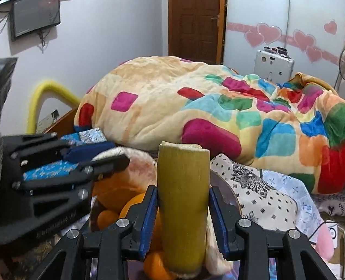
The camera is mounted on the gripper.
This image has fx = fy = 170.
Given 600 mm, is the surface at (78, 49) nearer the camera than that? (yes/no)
no

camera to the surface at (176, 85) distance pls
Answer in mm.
623

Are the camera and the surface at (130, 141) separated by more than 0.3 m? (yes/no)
yes

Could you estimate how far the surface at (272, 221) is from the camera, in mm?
184

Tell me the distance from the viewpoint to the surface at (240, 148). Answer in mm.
388

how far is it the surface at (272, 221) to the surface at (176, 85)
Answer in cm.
55.8

